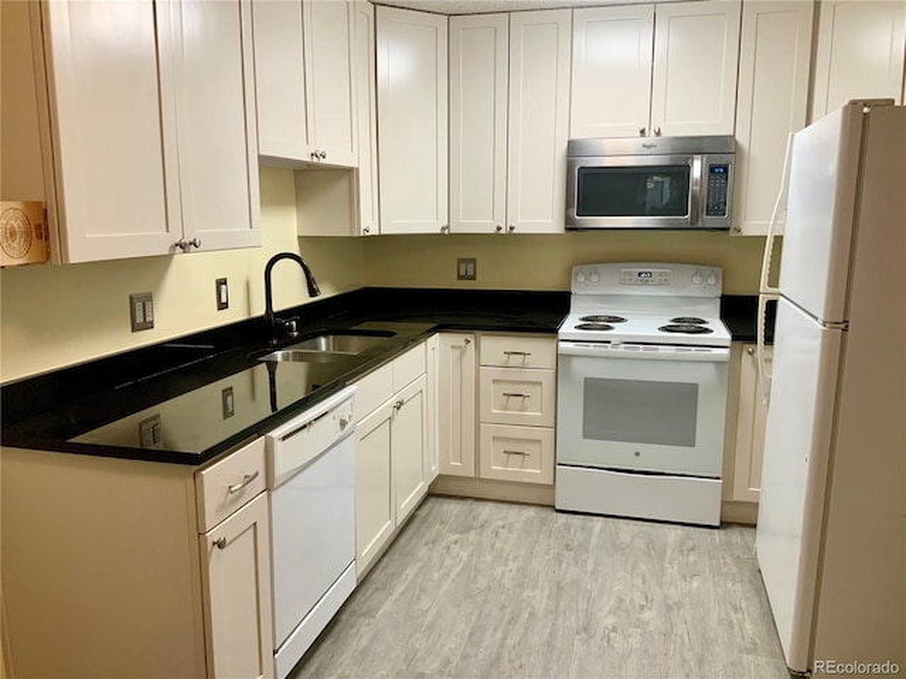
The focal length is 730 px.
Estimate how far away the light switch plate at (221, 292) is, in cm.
272.4
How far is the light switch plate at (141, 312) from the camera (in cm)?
229.7
